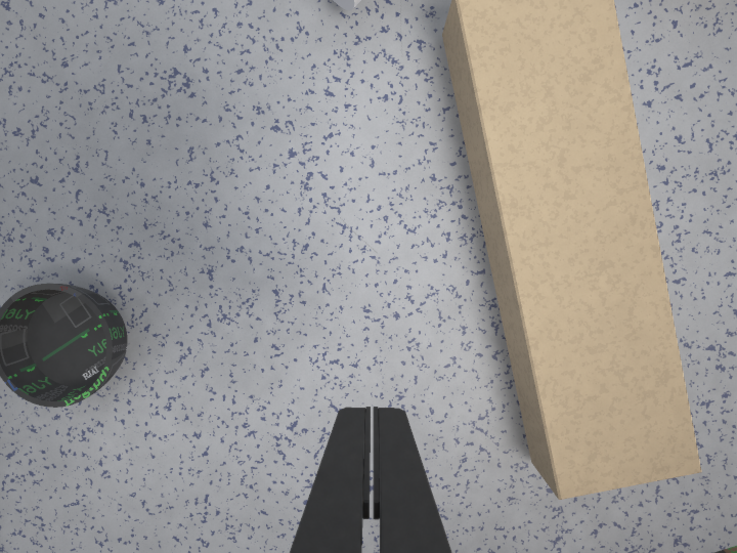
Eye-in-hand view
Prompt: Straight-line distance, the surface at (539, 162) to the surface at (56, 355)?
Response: 0.24m

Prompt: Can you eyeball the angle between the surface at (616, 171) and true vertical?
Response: 90 degrees

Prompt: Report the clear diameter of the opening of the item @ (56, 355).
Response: 0.05m

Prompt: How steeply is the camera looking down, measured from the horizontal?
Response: 86 degrees

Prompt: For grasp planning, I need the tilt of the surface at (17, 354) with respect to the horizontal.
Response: 76 degrees

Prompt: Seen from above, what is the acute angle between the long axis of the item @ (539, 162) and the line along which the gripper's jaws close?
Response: 77 degrees

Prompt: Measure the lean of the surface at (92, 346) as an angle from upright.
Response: 90 degrees

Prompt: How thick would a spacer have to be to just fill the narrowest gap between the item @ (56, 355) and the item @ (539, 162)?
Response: 0.17m

